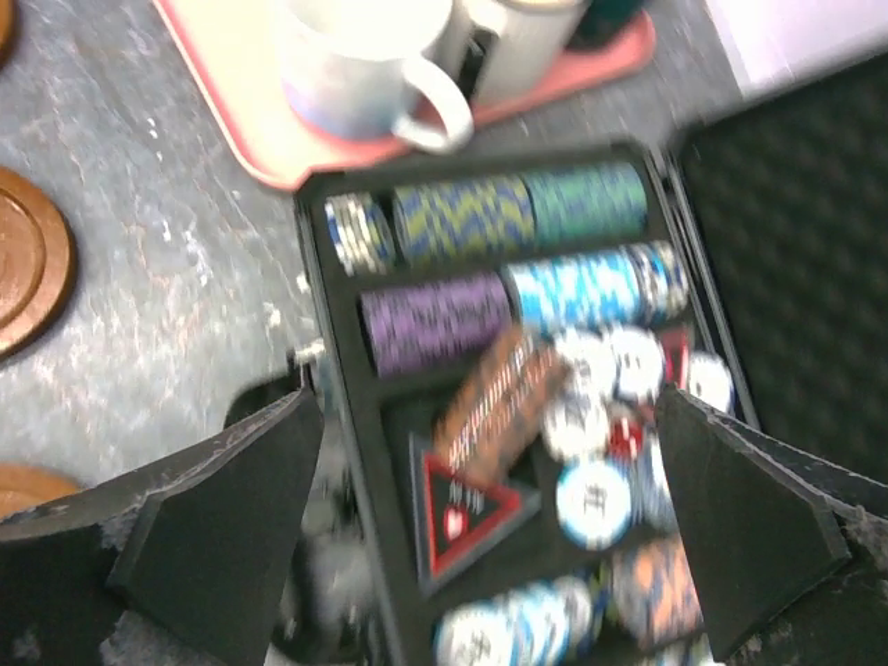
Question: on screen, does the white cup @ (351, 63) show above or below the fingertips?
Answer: above

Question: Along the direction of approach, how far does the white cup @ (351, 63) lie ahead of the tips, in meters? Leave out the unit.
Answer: 0.199

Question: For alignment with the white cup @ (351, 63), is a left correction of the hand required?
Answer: yes

